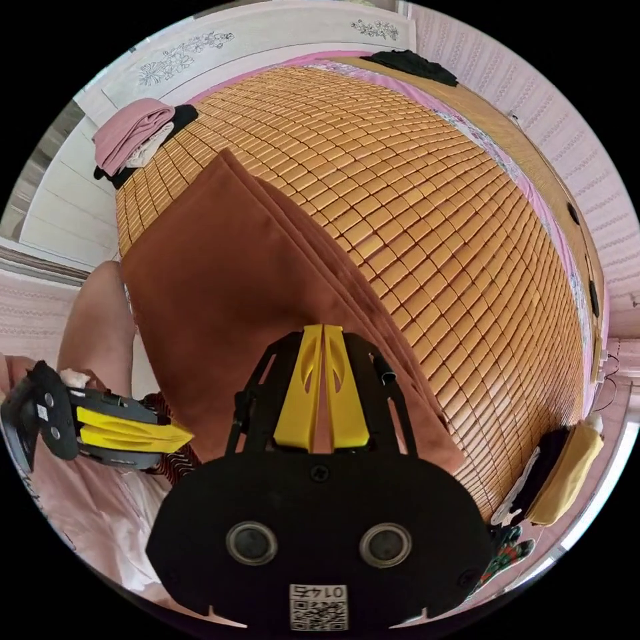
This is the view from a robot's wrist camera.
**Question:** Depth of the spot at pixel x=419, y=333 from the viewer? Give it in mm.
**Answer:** 209 mm

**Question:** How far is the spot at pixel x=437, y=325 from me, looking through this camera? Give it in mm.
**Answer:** 209 mm

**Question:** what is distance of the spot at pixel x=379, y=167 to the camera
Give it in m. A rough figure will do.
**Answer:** 0.22 m

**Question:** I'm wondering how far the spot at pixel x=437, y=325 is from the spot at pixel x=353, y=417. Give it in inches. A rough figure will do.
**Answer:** 8 in

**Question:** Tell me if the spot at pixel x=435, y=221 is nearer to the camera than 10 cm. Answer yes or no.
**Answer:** No

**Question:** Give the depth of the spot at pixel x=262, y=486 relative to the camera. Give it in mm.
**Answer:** 40 mm

